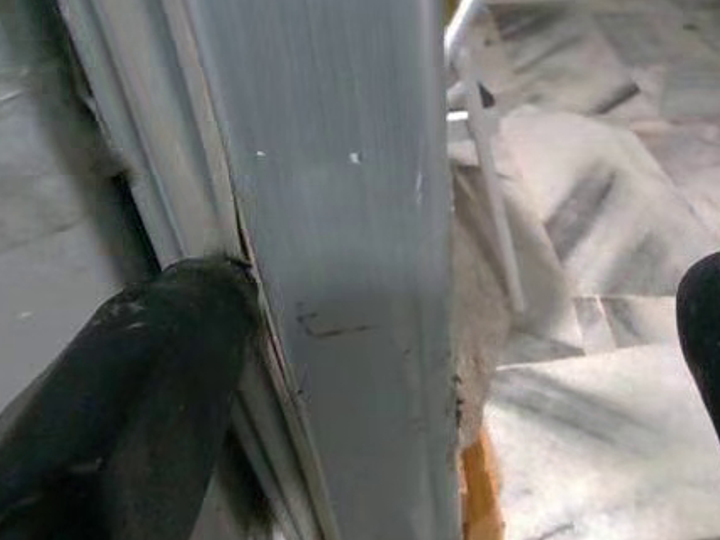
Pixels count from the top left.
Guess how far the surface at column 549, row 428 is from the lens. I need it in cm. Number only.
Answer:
92.9
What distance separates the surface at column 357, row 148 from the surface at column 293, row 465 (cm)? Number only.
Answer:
6.5
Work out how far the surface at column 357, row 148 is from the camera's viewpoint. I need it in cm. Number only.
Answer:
8.9
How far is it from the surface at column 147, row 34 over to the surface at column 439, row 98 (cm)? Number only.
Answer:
4.2
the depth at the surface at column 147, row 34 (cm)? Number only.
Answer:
7.6
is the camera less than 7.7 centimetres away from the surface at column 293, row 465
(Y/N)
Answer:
N
